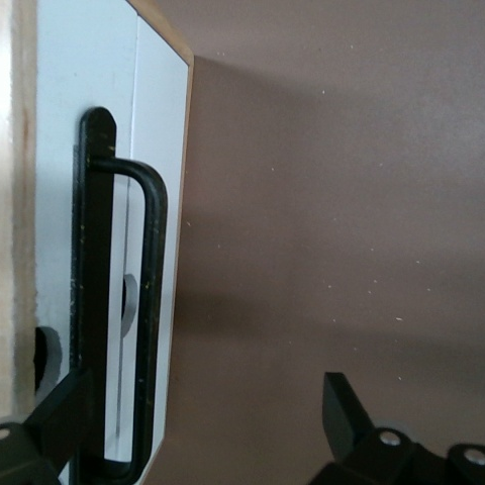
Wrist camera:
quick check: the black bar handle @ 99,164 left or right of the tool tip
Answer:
left
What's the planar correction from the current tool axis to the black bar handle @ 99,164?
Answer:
left: 4.6 cm; up: 9.7 cm
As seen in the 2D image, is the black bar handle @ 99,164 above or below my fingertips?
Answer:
above
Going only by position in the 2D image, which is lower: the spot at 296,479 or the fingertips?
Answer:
the spot at 296,479
